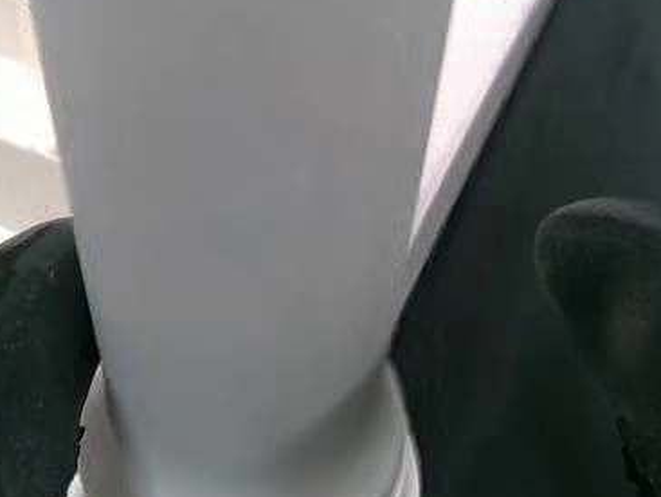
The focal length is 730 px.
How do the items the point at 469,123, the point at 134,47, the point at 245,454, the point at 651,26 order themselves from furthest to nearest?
the point at 651,26
the point at 469,123
the point at 245,454
the point at 134,47

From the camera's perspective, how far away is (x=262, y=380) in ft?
0.227

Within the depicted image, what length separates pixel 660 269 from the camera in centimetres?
7.7

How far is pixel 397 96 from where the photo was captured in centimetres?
5.7

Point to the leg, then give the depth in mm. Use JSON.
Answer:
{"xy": [242, 105], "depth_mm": 54}

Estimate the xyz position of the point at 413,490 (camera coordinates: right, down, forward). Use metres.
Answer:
(0.009, 0.028, 0.088)

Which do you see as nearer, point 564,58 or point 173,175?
point 173,175

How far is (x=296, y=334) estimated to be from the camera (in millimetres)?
67

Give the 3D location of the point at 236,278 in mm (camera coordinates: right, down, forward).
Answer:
(-8, 2, 62)

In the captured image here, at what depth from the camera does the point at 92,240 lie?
66 millimetres

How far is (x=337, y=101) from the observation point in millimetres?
55

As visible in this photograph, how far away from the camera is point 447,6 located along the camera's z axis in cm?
5.8

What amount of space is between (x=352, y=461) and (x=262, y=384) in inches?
0.62

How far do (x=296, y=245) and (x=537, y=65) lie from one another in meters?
0.207

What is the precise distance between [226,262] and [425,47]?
0.024 m

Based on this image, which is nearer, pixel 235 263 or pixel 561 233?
pixel 235 263

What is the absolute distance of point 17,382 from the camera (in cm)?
6.2

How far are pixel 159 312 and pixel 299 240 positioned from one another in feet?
0.051
